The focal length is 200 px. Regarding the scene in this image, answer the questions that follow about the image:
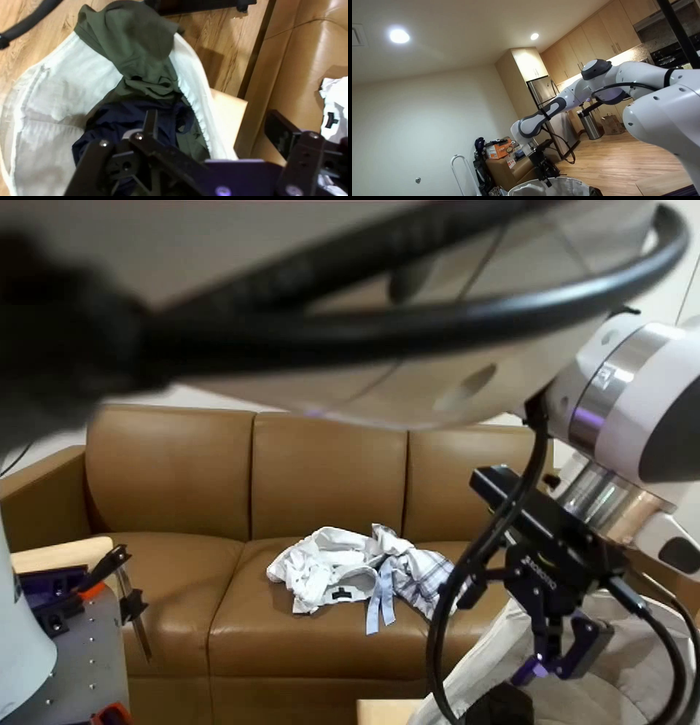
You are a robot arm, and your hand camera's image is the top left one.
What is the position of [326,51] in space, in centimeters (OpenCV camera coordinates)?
(53.4, -16.6, 70.8)

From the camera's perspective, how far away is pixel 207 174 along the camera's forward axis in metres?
0.077

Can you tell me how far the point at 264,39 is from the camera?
1.020 metres

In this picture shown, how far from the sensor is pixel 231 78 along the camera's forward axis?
3.692 ft

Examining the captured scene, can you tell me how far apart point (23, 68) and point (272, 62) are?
104.8 centimetres

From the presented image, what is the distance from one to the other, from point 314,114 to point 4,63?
3.856ft

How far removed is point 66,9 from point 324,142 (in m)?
0.989

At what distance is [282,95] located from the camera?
0.745 metres

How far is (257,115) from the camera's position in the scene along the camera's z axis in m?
0.859

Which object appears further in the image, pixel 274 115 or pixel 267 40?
pixel 267 40

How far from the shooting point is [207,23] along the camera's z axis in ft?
3.597

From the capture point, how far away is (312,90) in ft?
2.249

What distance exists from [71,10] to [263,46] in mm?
906

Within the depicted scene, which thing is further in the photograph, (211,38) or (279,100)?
(211,38)

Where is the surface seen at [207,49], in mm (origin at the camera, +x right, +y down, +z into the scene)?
(177, -273, 1101)

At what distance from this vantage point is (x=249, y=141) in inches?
33.81

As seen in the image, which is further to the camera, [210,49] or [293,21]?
[210,49]

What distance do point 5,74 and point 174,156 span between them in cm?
99.2

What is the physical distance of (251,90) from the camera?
98.1 cm

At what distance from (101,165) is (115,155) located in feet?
0.055

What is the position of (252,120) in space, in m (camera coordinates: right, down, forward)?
(0.341, 0.098, 0.890)

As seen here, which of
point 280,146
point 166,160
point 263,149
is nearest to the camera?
point 166,160

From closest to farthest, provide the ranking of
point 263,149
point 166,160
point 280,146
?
1. point 166,160
2. point 280,146
3. point 263,149
